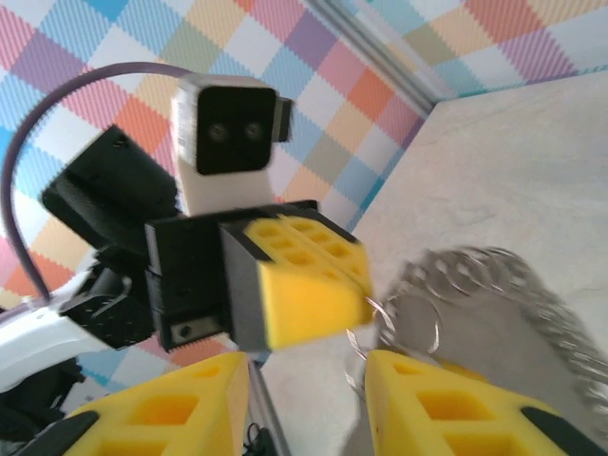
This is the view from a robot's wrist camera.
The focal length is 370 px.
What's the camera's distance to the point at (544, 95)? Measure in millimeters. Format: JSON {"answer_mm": 559}
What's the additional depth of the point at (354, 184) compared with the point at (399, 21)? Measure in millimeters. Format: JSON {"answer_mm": 172}
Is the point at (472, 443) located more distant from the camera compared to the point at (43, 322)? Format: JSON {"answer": false}
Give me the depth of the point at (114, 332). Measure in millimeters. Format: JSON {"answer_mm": 287}
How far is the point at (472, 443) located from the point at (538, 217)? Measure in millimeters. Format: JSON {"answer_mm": 479}
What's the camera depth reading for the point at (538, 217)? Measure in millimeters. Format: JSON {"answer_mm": 454}
